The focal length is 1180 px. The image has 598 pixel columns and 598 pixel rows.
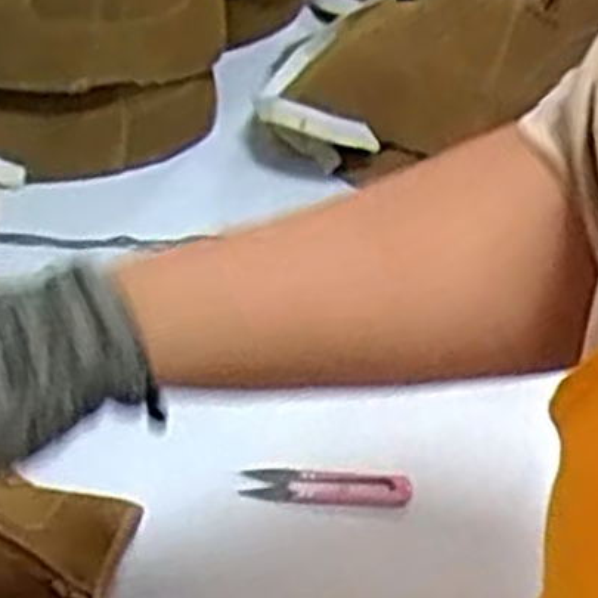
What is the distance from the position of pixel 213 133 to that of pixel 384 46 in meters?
0.161

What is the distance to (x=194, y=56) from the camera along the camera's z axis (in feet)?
3.084

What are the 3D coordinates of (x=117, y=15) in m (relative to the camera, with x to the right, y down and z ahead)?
(-0.133, -0.207, 0.871)

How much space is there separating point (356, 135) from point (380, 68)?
5.1cm

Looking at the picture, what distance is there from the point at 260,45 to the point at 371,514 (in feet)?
1.585

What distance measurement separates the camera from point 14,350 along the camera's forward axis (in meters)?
0.374

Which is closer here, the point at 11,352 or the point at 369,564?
the point at 11,352

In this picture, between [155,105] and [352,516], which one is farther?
[155,105]

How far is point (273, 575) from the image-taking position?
68.0 centimetres

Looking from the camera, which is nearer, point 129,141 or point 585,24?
point 585,24

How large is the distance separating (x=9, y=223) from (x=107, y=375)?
497 millimetres

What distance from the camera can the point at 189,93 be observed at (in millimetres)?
933

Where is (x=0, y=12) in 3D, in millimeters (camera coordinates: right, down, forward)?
(-218, -209, 869)

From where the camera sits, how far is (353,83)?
87.0cm

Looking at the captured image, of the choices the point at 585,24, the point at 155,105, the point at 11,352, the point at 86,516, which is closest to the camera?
the point at 11,352

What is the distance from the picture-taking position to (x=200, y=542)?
2.265 ft

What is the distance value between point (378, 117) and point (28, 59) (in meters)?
0.262

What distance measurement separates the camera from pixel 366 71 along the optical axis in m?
0.866

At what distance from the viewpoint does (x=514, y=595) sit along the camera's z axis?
2.130ft

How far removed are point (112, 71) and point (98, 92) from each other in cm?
2.2

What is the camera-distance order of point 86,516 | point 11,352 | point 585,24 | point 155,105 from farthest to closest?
1. point 155,105
2. point 585,24
3. point 86,516
4. point 11,352

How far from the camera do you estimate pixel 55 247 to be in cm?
87.2

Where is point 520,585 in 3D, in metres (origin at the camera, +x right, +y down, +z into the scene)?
(0.123, 0.159, 0.652)
